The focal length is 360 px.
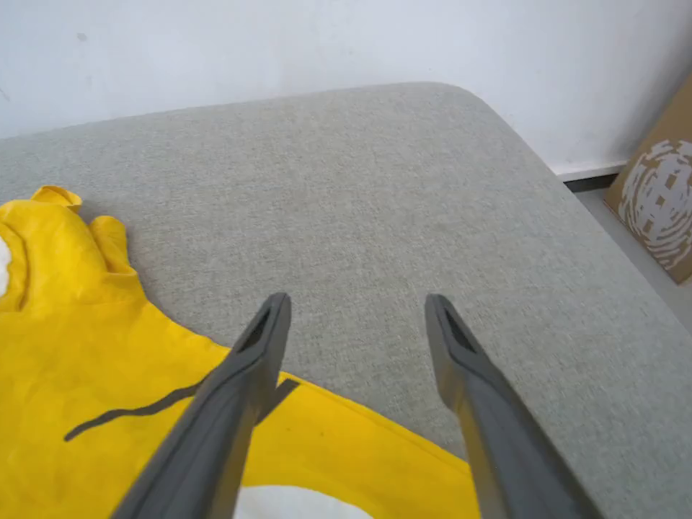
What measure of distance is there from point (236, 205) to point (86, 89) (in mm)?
356

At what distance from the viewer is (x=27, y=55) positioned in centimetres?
40.4

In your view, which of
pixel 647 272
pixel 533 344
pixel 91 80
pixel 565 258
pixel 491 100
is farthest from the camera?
pixel 647 272

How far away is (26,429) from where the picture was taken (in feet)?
0.501

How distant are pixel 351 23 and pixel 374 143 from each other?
0.227m

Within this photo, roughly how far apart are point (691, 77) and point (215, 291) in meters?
0.767

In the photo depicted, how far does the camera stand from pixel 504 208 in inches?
10.69

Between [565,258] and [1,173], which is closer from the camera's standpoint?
[565,258]

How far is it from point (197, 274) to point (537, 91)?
1.975 ft

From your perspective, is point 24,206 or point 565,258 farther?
point 565,258

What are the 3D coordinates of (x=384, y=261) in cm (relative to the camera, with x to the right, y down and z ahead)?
(2.5, 0.1, 23.3)

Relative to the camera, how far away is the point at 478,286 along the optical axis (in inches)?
8.78

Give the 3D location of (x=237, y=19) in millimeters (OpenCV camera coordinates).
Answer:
(-128, -283, 417)

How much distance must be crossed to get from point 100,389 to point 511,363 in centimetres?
20.9

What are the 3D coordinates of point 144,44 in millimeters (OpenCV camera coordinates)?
(-239, -255, 420)

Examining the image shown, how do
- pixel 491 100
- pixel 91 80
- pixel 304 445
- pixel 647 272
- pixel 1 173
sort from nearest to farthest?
pixel 304 445 → pixel 1 173 → pixel 91 80 → pixel 491 100 → pixel 647 272

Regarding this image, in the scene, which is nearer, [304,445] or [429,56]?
[304,445]

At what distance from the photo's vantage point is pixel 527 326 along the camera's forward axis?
20.8 centimetres

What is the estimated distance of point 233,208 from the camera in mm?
260

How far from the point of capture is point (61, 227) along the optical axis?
8.07 inches

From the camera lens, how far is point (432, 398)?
18.1 cm

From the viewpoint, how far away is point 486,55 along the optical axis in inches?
19.84

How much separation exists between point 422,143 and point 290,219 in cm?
15.0
